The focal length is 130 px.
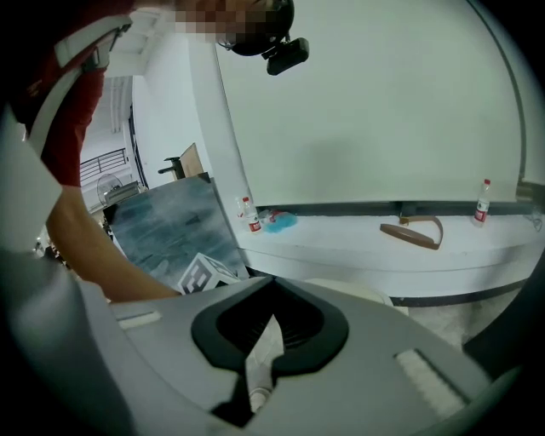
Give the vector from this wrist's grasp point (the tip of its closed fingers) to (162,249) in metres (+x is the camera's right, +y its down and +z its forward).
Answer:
(-0.432, 0.094, 0.298)

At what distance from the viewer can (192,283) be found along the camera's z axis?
15.4 centimetres

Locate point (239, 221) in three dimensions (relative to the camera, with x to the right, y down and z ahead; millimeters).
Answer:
(-203, 54, 761)

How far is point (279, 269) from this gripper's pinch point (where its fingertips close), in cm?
64.1

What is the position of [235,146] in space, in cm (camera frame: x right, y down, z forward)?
(-23.4, -41.0, 73.1)

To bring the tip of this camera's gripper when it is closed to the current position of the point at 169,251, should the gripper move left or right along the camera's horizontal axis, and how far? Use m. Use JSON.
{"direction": "left", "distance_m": 0.417}

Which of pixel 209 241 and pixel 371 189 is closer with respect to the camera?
pixel 371 189

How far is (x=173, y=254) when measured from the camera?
1.449ft

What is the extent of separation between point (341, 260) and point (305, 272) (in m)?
0.210

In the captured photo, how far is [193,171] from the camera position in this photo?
720 mm

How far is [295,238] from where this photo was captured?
58.7 cm

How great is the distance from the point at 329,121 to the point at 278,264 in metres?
0.730

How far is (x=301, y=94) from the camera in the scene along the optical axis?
43.7 cm

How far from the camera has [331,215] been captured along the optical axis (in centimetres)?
68.1

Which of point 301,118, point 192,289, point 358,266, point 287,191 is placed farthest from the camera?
point 287,191

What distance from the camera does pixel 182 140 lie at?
2.245ft

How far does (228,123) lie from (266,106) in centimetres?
28.0

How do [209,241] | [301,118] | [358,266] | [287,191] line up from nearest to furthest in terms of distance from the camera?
[358,266]
[301,118]
[209,241]
[287,191]

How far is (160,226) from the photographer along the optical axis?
0.409 meters

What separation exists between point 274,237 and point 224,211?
0.317 m

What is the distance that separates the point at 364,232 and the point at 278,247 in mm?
393

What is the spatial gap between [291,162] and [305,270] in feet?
1.751

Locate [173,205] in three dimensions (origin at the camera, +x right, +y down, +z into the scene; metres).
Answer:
(-0.418, -0.030, 0.458)

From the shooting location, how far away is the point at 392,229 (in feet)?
1.312

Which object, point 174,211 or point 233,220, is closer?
point 174,211

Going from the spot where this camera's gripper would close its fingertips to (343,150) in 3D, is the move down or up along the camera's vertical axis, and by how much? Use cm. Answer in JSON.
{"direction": "up", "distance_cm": 31.2}
